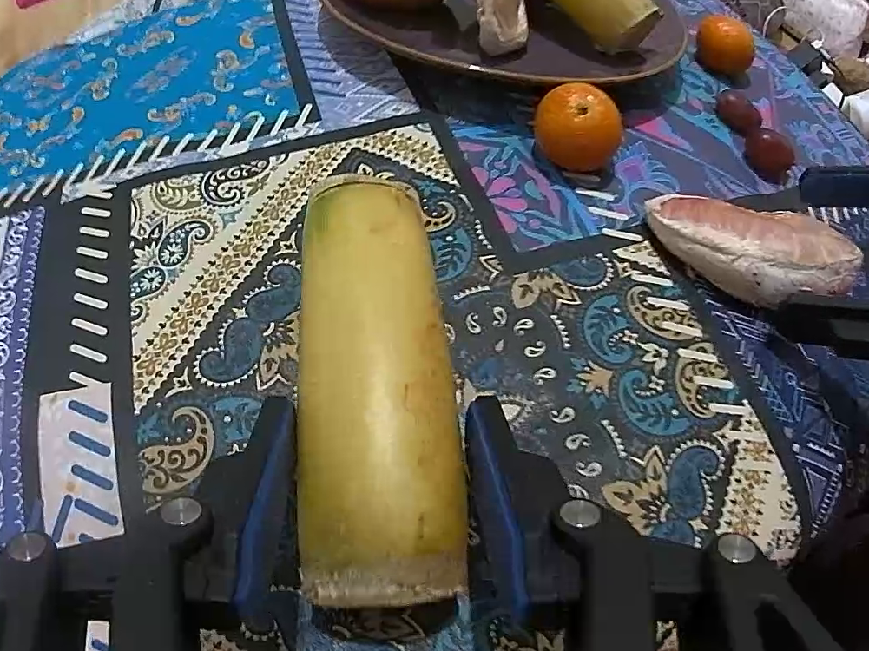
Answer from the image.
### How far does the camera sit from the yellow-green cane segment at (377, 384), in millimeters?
The camera sees the yellow-green cane segment at (377, 384) at a depth of 99 mm.

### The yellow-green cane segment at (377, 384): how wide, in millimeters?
In reality, the yellow-green cane segment at (377, 384) is 32 mm wide.

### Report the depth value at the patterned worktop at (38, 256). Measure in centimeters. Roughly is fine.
In camera coordinates, the patterned worktop at (38, 256) has a depth of 17 cm.

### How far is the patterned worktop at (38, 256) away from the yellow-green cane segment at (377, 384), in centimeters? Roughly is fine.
distance from the patterned worktop at (38, 256) to the yellow-green cane segment at (377, 384) is roughly 15 cm

